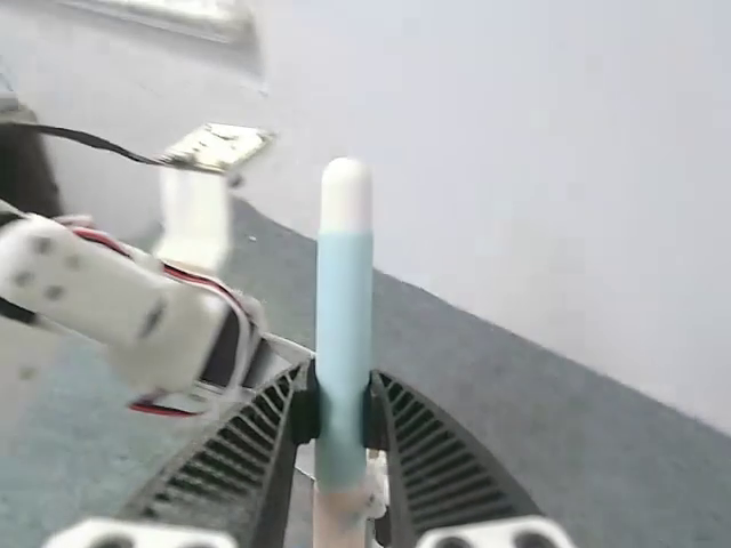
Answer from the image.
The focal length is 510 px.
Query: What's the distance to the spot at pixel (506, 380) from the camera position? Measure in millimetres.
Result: Around 505 mm
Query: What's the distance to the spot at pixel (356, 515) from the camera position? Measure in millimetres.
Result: Around 133 mm
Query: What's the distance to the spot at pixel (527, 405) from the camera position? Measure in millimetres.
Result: Around 481 mm
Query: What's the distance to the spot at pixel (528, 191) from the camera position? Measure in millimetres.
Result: Around 487 mm
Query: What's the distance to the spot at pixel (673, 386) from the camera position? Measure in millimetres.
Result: Around 476 mm
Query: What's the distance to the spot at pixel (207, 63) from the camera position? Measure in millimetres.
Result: Around 685 mm
